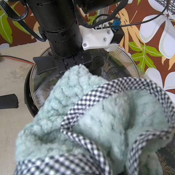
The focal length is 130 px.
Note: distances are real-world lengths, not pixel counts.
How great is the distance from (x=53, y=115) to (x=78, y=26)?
172 millimetres

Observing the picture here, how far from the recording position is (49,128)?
0.285 feet

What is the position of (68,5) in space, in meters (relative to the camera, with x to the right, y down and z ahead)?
(-0.022, -0.099, 0.181)

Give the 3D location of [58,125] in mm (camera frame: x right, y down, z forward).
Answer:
(-18, 23, 87)

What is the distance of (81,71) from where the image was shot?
103 millimetres

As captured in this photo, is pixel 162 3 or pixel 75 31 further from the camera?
pixel 162 3

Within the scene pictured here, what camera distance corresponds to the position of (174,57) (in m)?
0.45

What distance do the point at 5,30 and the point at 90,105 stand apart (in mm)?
608

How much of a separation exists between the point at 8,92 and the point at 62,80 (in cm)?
40.2

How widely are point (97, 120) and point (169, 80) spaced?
53.3 cm

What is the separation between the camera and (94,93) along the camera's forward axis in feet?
0.26

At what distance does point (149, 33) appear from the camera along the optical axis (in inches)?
20.17

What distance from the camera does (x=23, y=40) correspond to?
24.57 inches

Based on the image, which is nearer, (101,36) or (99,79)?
(99,79)

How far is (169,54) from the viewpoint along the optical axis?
46.0 cm

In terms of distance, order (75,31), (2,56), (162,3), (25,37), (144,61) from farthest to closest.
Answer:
(25,37), (144,61), (2,56), (162,3), (75,31)

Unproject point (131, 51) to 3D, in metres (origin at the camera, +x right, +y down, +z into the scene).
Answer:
(0.221, -0.164, 0.631)

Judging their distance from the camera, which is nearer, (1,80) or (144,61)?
(1,80)

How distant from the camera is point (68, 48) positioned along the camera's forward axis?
23.1 cm

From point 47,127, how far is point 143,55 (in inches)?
23.00

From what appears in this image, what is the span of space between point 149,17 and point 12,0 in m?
0.49

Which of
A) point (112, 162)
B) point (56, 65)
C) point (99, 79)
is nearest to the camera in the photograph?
point (112, 162)

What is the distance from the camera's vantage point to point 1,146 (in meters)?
0.35
